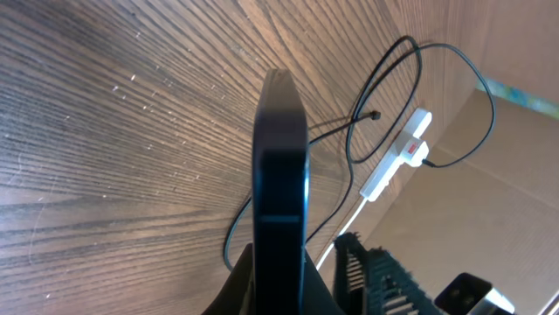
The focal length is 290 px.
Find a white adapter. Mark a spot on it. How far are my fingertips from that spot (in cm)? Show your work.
Where the fingertips would meet: at (277, 258), depth ≈ 9.5 cm
White adapter: at (408, 150), depth ≈ 53.4 cm
Forward = object depth − fingertip depth = 53.4 − 9.5 = 43.9 cm
Right of the fingertips ≈ 24.2 cm
Down from the fingertips ≈ -4.9 cm
Distance = √(forward² + right² + down²) = √(43.9² + 24.2² + (-4.9)²) = 50.4 cm
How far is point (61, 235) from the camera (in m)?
0.176
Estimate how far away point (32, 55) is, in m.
0.123
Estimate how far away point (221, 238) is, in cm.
30.7
